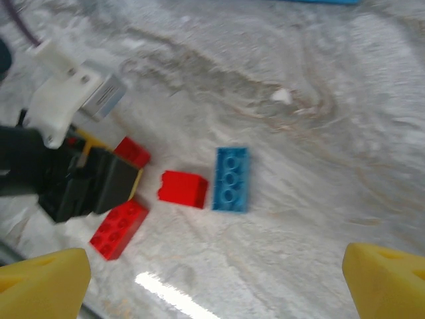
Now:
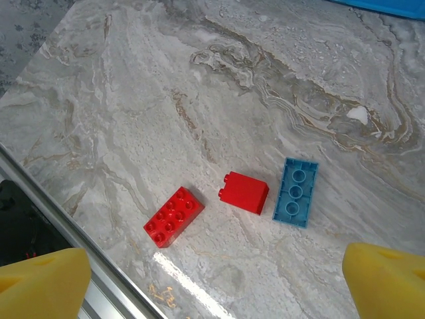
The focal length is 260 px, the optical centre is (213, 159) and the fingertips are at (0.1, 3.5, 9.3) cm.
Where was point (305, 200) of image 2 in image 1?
[241, 185]
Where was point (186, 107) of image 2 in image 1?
[121, 115]
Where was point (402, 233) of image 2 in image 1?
[333, 201]
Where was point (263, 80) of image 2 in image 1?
[191, 77]
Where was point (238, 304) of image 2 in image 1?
[193, 302]
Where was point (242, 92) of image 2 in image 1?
[172, 92]
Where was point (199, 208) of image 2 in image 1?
[142, 212]
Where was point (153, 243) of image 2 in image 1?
[101, 257]
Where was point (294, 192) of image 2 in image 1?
[229, 180]
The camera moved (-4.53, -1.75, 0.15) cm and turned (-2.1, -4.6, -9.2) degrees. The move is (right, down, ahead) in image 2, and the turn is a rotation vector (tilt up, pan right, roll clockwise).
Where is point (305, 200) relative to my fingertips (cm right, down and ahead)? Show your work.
Match in image 1: (241, 185)
Lens distortion: small
Without the rotation = (241, 185) rotated by (2.1, 4.6, 9.2) degrees = (258, 182)
Shift in x = 258 − 305 = -47 px
Pixels from centre = 258 − 213 = 45 px
Depth = (focal length × move right − pixels from centre × move ahead) ÷ shift = (260 × (-4.53) − 45 × 0.15) ÷ (-47) = (-1177.8 − 6.75) ÷ (-47) = -1184.55 ÷ (-47) = 25.2 cm
Right of the camera = (x − centre x) × depth ÷ focal length = (305 − 213) × 25.2 ÷ 260 = 8.9 cm
Down from the camera = (y − centre y) × depth ÷ focal length = (200 − 159) × 25.2 ÷ 260 = 4.0 cm
Offset = (right, down, depth) − fingertips = (8.9, 4.0, 25.2) − (0.1, 3.5, 9.3) = (8.8, 0.5, 15.9) cm
Between the fingers? no
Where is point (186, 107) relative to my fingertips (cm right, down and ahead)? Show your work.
Match in image 1: (121, 115)
Lens distortion: small
Without the rotation = (121, 115) rotated by (2.1, 4.6, 9.2) degrees = (152, 94)
Shift in x = 152 − 186 = -34 px
Pixels from centre = 152 − 213 = -61 px
Depth = (focal length × move right − pixels from centre × move ahead) ÷ shift = (260 × (-4.53) − (-61) × 0.15) ÷ (-34) = (-1177.8 − (-9.15)) ÷ (-34) = -1168.65 ÷ (-34) = 34.4 cm
Right of the camera = (x − centre x) × depth ÷ focal length = (186 − 213) × 34.4 ÷ 260 = -3.6 cm
Down from the camera = (y − centre y) × depth ÷ focal length = (107 − 159) × 34.4 ÷ 260 = -6.9 cm
Offset = (right, down, depth) − fingertips = (-3.6, -6.9, 34.4) − (0.1, 3.5, 9.3) = (-3.7, -10.4, 25.1) cm
Between the fingers? no
